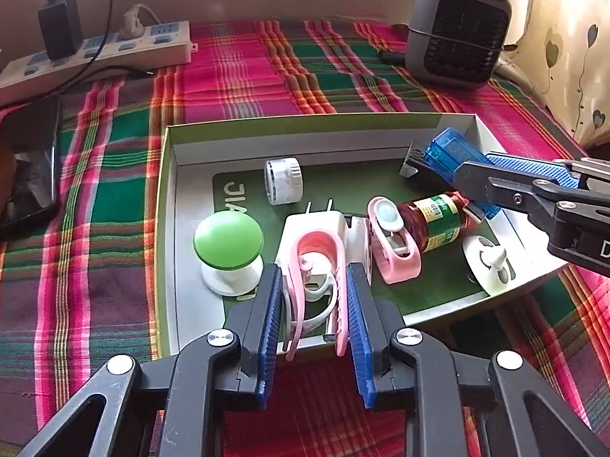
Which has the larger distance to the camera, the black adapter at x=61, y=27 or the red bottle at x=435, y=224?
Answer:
black adapter
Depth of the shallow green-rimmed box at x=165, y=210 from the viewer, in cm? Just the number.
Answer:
16.7
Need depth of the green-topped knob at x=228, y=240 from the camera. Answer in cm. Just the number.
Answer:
14.9
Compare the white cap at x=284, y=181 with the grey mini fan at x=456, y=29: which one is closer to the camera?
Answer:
white cap
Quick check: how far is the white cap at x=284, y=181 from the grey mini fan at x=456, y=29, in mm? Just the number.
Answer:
264
